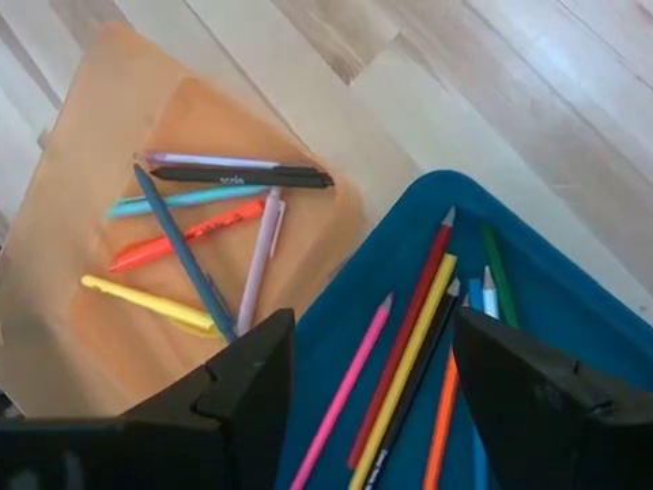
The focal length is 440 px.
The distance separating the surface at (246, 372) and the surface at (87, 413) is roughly 340 mm.
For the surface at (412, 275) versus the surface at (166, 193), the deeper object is the surface at (166, 193).
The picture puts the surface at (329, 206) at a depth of 279 mm.
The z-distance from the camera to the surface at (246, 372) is 71 mm.
